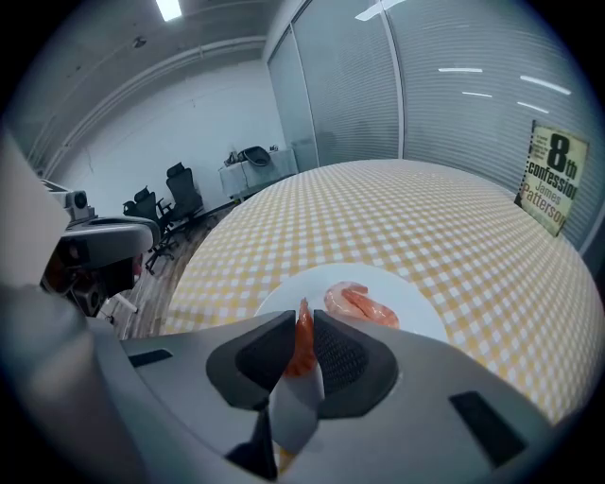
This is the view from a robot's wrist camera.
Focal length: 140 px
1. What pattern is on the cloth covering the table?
yellow and white checks
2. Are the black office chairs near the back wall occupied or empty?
empty
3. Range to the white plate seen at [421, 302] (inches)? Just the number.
3.6
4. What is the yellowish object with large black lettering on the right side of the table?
a book
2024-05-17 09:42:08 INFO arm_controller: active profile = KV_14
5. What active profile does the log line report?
The active profile is KV_14.
